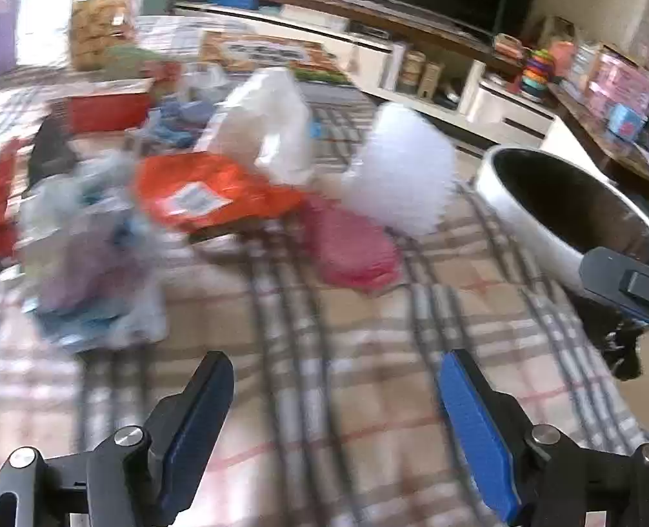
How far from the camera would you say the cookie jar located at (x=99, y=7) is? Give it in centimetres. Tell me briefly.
Around 30.9 cm.

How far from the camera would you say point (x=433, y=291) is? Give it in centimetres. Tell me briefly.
Around 21.3 cm.

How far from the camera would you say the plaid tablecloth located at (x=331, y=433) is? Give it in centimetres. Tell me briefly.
Around 14.6 cm.

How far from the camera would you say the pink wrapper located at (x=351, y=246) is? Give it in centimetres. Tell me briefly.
Around 21.2 cm.

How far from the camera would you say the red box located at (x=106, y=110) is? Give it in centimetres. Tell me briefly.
Around 25.2 cm.

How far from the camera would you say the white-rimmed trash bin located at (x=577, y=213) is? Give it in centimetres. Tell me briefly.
Around 38.0 cm.

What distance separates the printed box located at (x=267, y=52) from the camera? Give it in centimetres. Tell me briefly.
40.5 cm from the camera.

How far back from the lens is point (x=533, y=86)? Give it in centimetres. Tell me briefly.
That's 135.3 cm.

